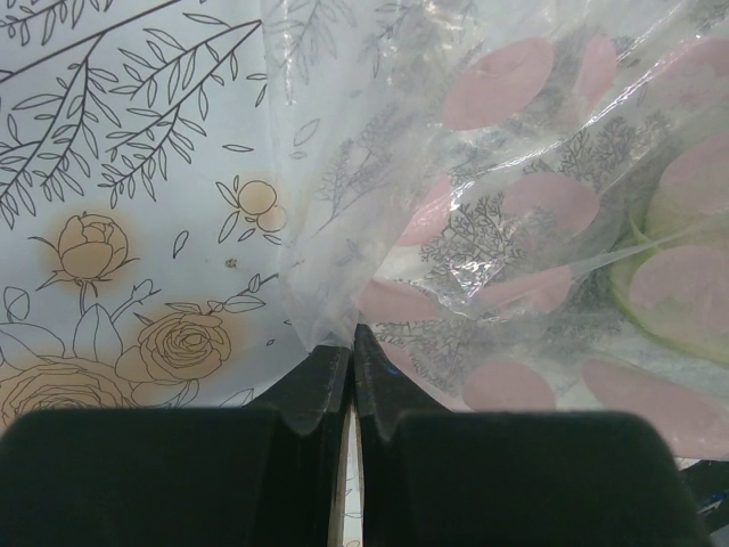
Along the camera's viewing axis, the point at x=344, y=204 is 12.8 centimetres out.
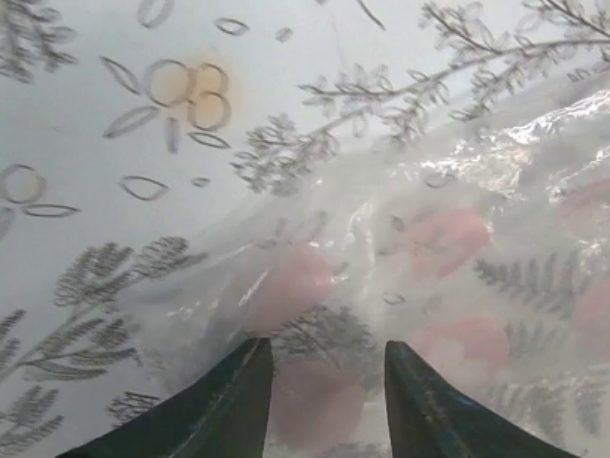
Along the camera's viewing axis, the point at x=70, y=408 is 14.0 centimetres out.
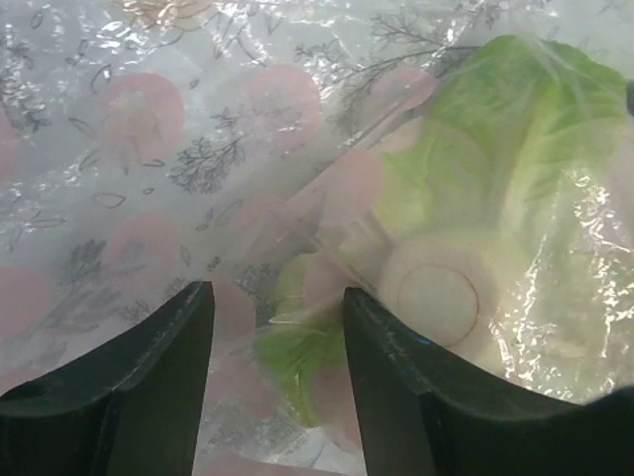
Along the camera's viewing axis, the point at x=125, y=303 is 17.5 centimetres out.
